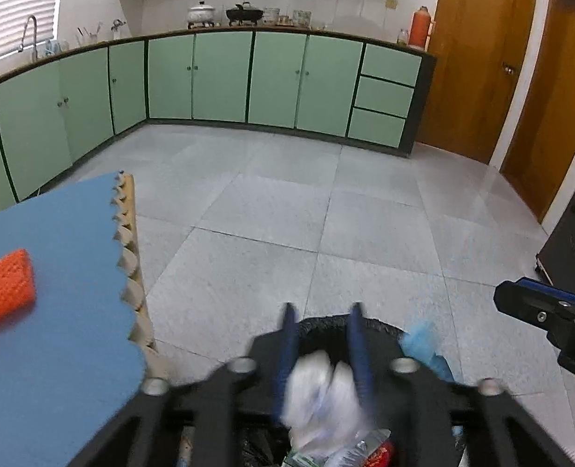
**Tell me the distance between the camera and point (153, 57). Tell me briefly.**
The distance from the camera to point (153, 57) is 178 centimetres.

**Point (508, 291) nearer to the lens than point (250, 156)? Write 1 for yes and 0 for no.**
1

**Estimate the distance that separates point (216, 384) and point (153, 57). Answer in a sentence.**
Measured in 3D, the distance from point (216, 384) to point (153, 57) is 248 centimetres.

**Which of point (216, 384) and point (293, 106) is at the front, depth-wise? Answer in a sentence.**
Between point (216, 384) and point (293, 106), the lens is nearest to point (216, 384).

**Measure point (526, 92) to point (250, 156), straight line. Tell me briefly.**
Straight-line distance, point (526, 92) to point (250, 156): 234 centimetres.

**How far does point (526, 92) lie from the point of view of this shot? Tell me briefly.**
Point (526, 92) has a depth from the camera of 158 centimetres.

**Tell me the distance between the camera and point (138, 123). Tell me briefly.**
From the lens, point (138, 123) is about 206 centimetres away.

